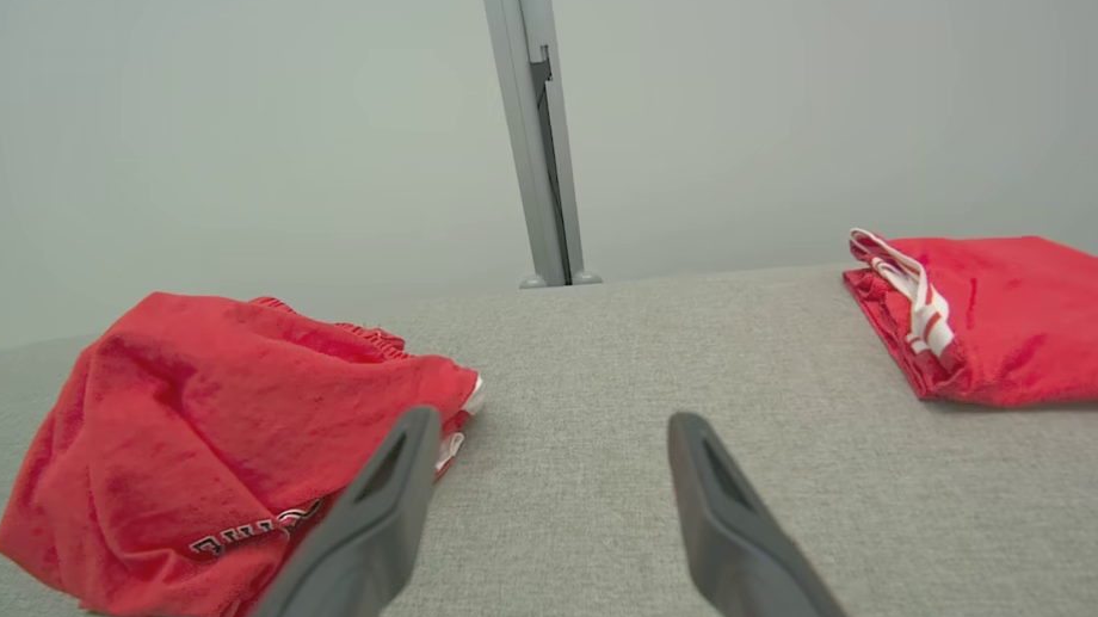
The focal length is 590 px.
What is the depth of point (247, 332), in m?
0.23
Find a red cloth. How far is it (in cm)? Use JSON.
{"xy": [232, 403], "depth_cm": 21.8}
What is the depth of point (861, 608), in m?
0.20
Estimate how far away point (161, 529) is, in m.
0.21
